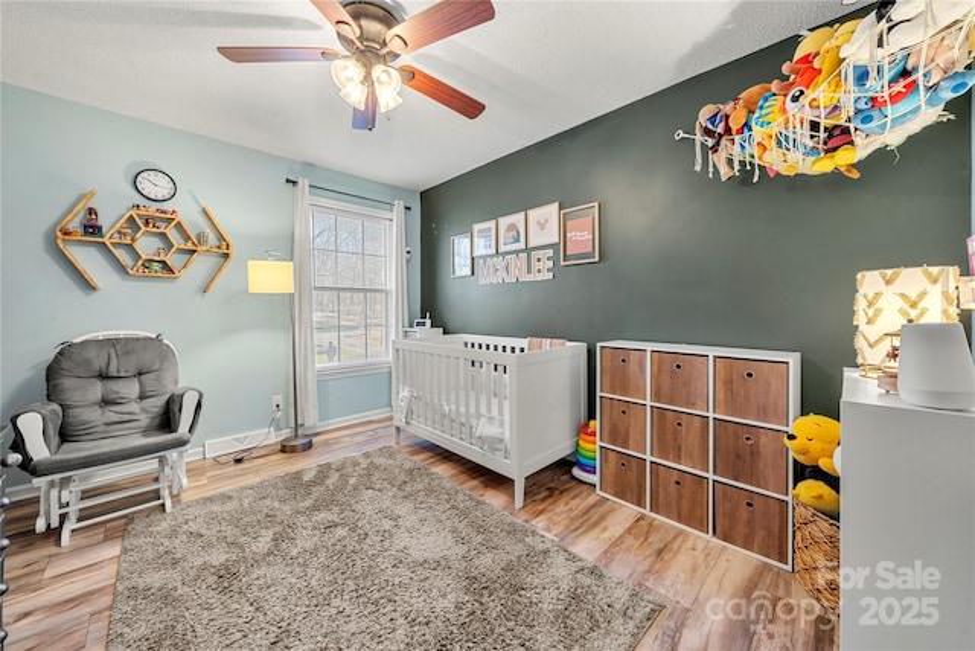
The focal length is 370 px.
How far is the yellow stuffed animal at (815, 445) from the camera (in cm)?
146.1
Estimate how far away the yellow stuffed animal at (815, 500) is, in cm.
141.9
